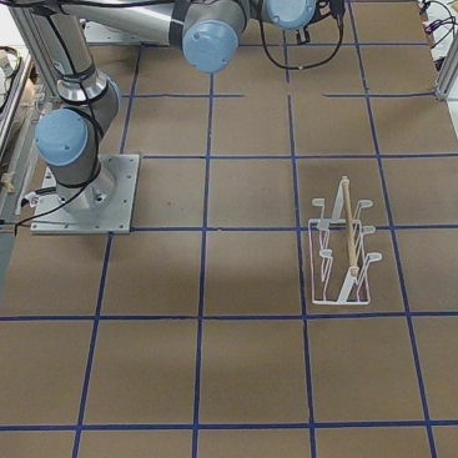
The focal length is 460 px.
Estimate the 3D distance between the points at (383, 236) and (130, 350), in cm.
67.1
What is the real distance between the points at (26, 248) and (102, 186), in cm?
24.4
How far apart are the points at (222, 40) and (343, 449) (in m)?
0.782
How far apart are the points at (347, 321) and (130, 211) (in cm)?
61.2
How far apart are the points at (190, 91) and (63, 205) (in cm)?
53.7
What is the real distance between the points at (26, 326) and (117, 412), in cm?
30.3
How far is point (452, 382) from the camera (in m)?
0.982
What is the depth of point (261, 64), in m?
1.491
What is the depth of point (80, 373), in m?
1.000
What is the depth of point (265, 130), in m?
1.347
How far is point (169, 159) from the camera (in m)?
1.297
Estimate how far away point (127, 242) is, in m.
1.164
